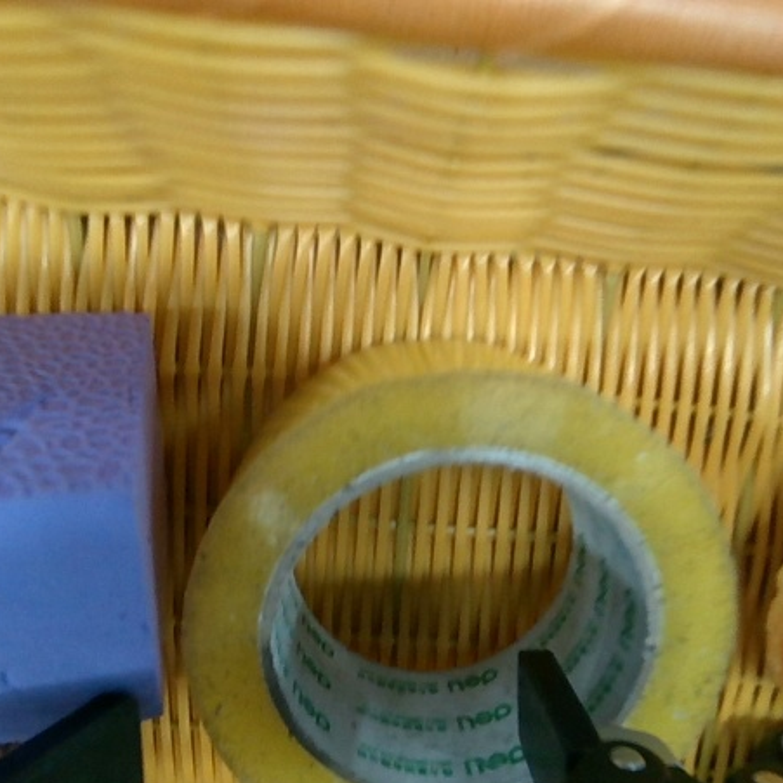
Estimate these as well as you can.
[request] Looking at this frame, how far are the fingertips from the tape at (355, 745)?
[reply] 1.9 cm
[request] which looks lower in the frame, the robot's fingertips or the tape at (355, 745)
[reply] the tape at (355, 745)
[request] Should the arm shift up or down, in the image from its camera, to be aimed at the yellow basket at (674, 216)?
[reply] up
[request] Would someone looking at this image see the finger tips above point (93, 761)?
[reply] yes
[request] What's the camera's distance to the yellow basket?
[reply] 13.9 cm
